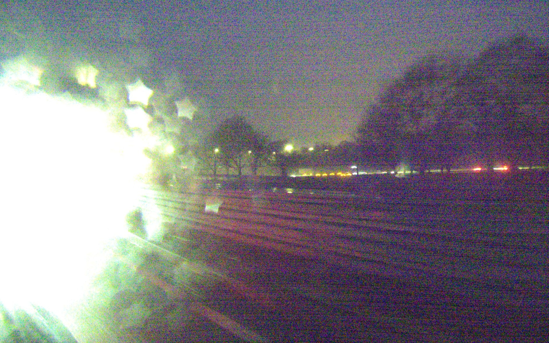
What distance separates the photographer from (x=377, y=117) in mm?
25389

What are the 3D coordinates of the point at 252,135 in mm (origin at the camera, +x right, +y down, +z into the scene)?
(-3437, -6731, 56117)

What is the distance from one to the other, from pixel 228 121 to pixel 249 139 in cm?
558

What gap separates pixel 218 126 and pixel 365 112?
32.7 m

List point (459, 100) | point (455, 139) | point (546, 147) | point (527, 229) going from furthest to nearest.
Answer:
point (455, 139) > point (459, 100) > point (546, 147) > point (527, 229)

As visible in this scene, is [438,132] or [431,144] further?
[438,132]

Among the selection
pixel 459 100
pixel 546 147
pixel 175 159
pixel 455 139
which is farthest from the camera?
pixel 175 159

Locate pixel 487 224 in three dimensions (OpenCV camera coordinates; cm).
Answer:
(161, 39, 212)

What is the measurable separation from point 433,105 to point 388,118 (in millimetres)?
3557

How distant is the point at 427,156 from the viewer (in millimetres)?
26954

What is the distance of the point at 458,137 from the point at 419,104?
4760 mm

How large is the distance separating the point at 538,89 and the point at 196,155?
54258mm

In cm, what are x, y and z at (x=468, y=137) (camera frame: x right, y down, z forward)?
(1731, -276, 2492)

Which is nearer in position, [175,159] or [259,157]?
[259,157]

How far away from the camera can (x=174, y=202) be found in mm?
5603

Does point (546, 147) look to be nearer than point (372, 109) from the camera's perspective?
Yes

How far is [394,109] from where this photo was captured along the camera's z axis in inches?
1009

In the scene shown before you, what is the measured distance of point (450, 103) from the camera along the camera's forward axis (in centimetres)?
2292

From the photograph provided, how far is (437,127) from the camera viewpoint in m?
25.5

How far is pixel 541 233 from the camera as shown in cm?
190

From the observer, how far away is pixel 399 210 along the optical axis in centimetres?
262

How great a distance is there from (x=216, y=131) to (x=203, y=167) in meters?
12.2

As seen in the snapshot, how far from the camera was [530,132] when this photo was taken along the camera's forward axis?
1899 centimetres
